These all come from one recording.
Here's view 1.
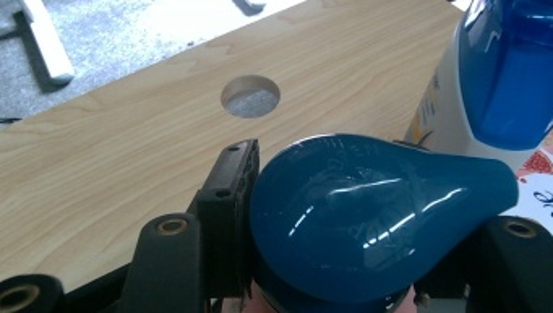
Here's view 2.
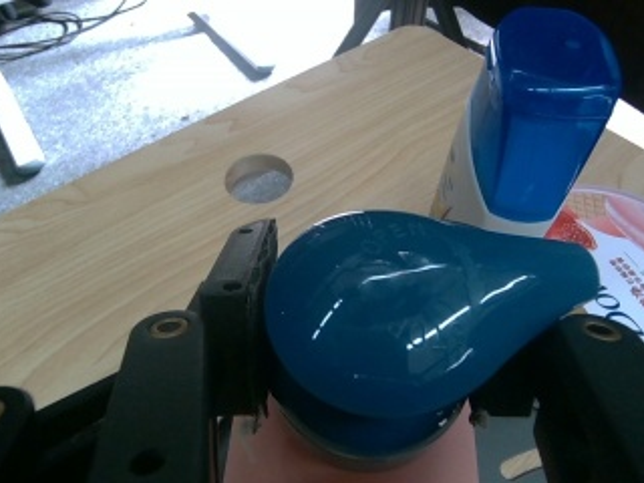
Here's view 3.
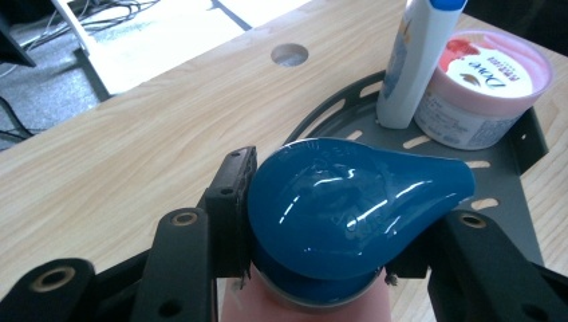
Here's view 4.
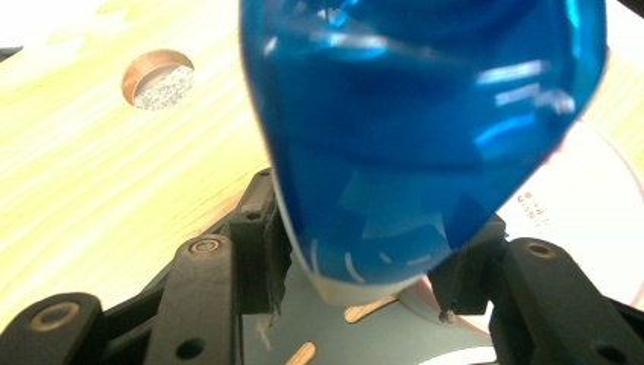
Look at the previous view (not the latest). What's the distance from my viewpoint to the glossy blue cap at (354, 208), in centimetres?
about 7.2 cm
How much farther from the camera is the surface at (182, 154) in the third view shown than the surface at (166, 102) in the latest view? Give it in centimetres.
8.1 cm
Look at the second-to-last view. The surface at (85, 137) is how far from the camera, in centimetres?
about 32.0 cm
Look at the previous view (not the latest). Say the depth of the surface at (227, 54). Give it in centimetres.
about 39.4 cm
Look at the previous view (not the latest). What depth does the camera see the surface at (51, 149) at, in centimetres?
about 31.2 cm
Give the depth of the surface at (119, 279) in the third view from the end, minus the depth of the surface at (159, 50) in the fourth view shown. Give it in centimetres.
4.1 cm
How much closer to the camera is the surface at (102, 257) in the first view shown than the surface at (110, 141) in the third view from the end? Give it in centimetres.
99.7 cm
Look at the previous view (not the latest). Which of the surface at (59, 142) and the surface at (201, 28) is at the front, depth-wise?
the surface at (59, 142)
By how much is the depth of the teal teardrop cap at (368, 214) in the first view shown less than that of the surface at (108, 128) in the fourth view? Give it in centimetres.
14.0 cm
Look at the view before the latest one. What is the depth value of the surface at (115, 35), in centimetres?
about 151.1 cm
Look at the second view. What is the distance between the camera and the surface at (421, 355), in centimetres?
about 6.9 cm
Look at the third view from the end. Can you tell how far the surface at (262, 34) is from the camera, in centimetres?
about 151.0 cm
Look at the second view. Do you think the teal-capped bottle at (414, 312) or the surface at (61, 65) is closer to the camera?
the teal-capped bottle at (414, 312)
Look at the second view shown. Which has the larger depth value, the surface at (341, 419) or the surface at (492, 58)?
the surface at (492, 58)
